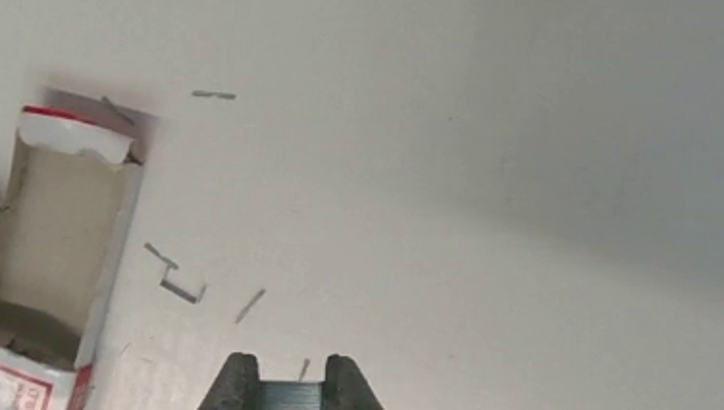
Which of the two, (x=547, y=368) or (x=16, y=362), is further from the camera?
(x=16, y=362)

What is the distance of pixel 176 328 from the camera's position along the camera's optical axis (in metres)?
0.236

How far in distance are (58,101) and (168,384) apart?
0.292ft

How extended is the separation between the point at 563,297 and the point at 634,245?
0.021 m

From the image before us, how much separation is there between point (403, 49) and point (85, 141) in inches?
3.59

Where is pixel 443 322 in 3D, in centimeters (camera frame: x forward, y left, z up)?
(21.7, -2.1, -3.1)

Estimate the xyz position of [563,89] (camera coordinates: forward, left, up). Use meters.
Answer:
(0.206, -0.048, 0.027)

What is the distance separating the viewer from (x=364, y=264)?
221 millimetres

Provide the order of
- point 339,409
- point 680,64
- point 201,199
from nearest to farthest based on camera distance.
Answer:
point 339,409 < point 680,64 < point 201,199

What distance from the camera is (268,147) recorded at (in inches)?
8.85

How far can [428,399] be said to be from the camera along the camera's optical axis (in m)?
0.219

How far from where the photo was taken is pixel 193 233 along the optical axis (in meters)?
0.232

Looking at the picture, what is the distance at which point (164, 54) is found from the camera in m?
0.230

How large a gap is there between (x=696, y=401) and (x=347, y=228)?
96 mm

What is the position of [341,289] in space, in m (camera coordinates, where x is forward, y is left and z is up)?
(0.223, 0.006, -0.023)

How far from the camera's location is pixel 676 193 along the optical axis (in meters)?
0.201

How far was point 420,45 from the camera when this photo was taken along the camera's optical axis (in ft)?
0.700

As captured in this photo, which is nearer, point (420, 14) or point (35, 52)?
point (420, 14)

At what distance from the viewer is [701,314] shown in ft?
0.662

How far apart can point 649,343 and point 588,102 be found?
6.0cm

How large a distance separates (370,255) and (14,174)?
109 millimetres

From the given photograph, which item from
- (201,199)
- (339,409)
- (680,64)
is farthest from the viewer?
(201,199)

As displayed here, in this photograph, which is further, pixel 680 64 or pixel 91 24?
pixel 91 24
